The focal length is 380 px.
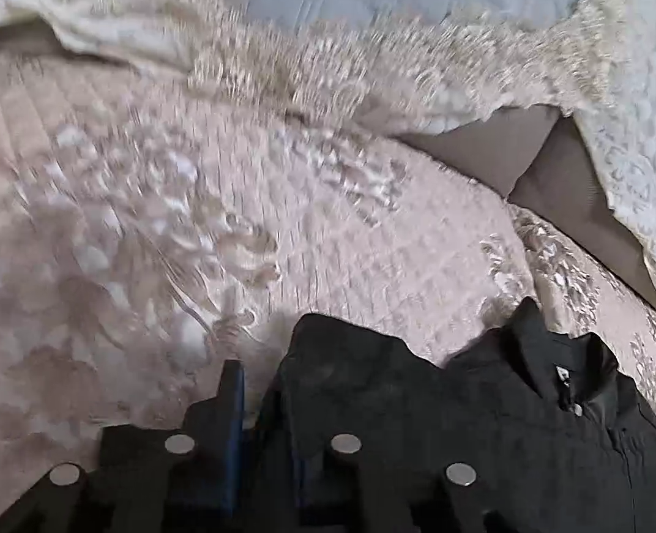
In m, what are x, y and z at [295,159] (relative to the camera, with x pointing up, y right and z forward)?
(0.084, -0.024, 0.286)

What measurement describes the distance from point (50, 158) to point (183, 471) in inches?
8.69

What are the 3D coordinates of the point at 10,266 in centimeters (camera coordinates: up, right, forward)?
(0.0, -15.2, 13.3)

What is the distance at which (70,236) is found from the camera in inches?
6.31

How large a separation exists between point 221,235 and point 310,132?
16.7 centimetres

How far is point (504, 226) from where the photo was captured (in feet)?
1.30

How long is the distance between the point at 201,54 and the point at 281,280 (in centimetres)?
22.7

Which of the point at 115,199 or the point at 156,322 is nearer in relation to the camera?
the point at 156,322

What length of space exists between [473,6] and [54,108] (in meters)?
0.38

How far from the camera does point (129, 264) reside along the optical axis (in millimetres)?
167

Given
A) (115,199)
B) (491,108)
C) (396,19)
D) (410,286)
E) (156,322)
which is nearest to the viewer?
(156,322)

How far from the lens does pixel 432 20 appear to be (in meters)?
0.28

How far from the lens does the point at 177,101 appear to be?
10.98 inches

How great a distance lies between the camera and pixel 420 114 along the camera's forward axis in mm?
337

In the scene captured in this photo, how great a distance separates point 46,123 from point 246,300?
0.667ft

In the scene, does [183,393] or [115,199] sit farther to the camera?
[115,199]

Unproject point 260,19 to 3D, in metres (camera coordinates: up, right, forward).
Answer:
(0.216, -0.049, 0.273)

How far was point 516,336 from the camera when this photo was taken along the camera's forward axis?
0.24 meters

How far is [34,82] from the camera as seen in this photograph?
227mm

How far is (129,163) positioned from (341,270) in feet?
0.50

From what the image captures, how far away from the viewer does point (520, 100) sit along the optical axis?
1.100 feet

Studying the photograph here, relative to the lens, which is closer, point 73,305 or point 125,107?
point 73,305

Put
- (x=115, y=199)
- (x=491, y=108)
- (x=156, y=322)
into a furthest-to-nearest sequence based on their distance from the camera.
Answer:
(x=491, y=108), (x=115, y=199), (x=156, y=322)
